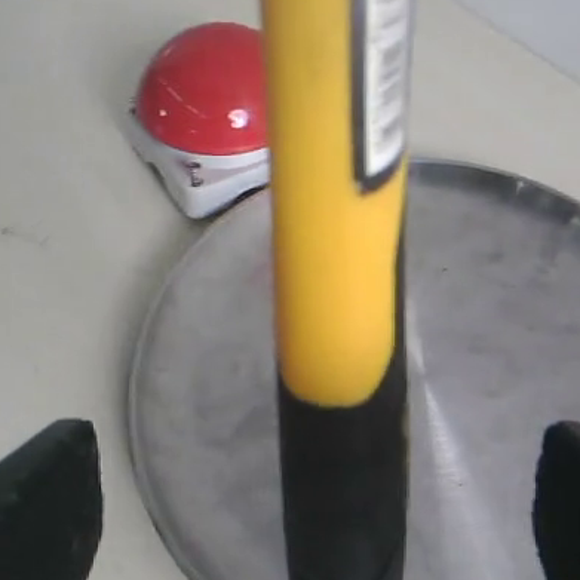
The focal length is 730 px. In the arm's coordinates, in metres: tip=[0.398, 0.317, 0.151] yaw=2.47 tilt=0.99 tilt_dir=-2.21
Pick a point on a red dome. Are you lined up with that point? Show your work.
Red dome: at (208, 88)
Going straight down, the gripper lands: below the image
Gap right in the image ≈ -0.059 m
Gap up in the image ≈ 0.257 m
Image right, in the arm's axes = (cos(yaw), sin(yaw)) = (cos(2.47), sin(2.47)) = (-0.783, 0.622)
Image up, in the arm's axes = (-sin(yaw), cos(yaw)) = (-0.622, -0.783)
Move = gap right · image right + gap up · image up = -0.059 · (-0.783, 0.622) + 0.257 · (-0.622, -0.783) = (-0.114, -0.238) m
Goal = tip + move = (0.398, 0.317) + (-0.114, -0.238) = (0.284, 0.079) m
Length of the move = √((-0.114)² + (-0.238)²) = 0.264 m
Lined up (within 0.02 m)? 0.264 ≥ 0.02, so no
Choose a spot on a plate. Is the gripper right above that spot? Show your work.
Plate: at (557, 344)
Going straight down, the gripper lands: below the image
Gap right in the image ≈ 0.117 m
Gap up in the image ≈ 0.143 m
Image right, in the arm's axes = (cos(yaw), sin(yaw)) = (cos(2.47), sin(2.47)) = (-0.783, 0.622)
Image up, in the arm's axes = (-sin(yaw), cos(yaw)) = (-0.622, -0.783)
Move = gap right · image right + gap up · image up = 0.117 · (-0.783, 0.622) + 0.143 · (-0.622, -0.783) = (-0.181, -0.039) m
Goal = tip + move = (0.398, 0.317) + (-0.181, -0.039) = (0.217, 0.278) m
Length of the move = √((-0.181)² + (-0.039)²) = 0.185 m
Lined up (within 0.02 m)? 0.185 ≥ 0.02, so no
